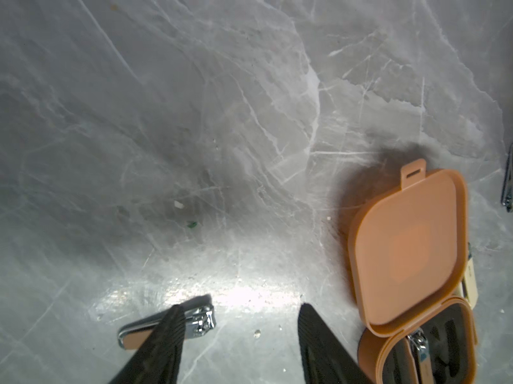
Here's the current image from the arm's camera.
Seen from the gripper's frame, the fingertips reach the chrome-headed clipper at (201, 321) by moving 0.03 m to the left, 0.05 m down and 0.03 m forward.
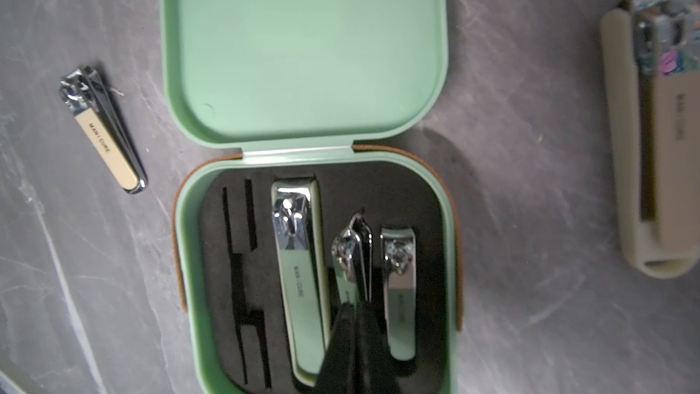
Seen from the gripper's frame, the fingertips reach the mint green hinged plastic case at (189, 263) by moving 0.07 m to the left, 0.00 m up and 0.02 m forward.
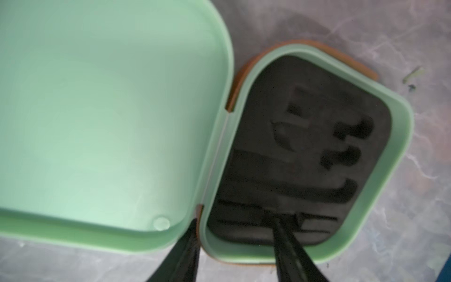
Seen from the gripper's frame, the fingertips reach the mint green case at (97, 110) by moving 0.06 m to the left, 0.07 m up and 0.01 m forward.
